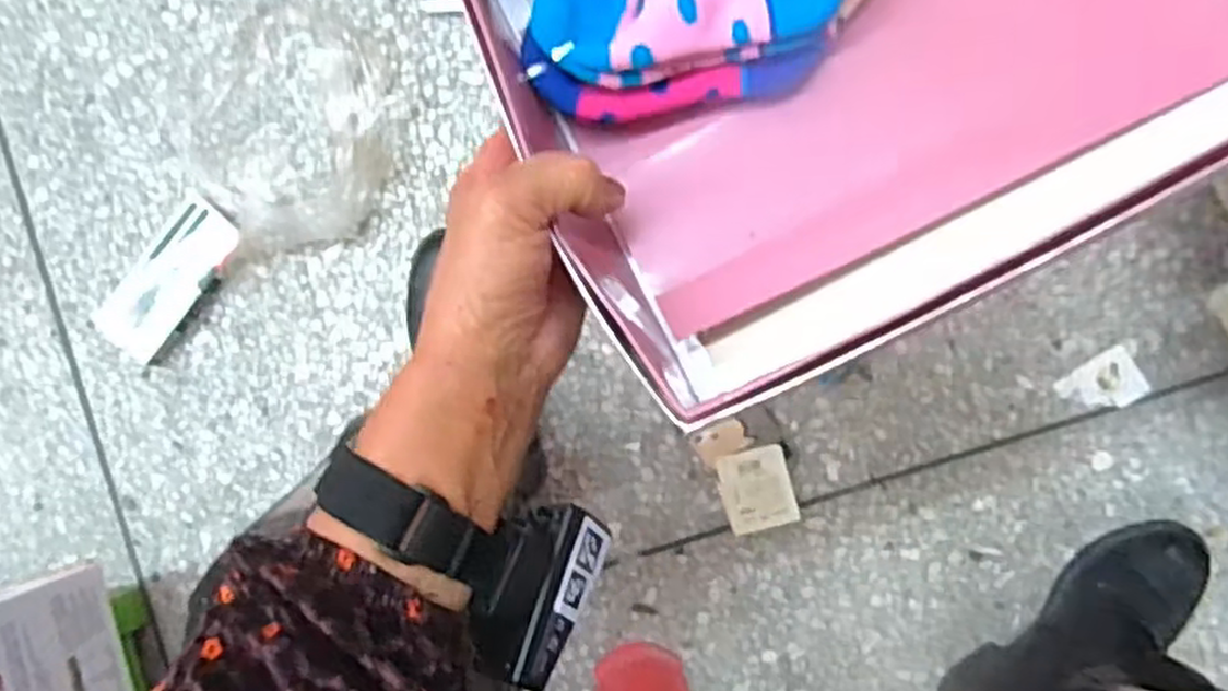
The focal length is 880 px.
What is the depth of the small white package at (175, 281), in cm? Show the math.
Edge pixels: (224, 212), (115, 349)
True size ≈ 17.1 cm
Apparent size = sqrt((224 - 115)^2 + (349 - 212)^2) = 175 px
Distance = focal length * true size / apparent size = 880 * 17.1 / 175 = 86.0 cm
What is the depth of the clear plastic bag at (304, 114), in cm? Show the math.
Edge pixels: (287, 0), (287, 254)
True size ≈ 24.4 cm
Apparent size = 254 - 0 = 254 px
Distance = focal length * true size / apparent size = 880 * 24.4 / 254 = 84.5 cm
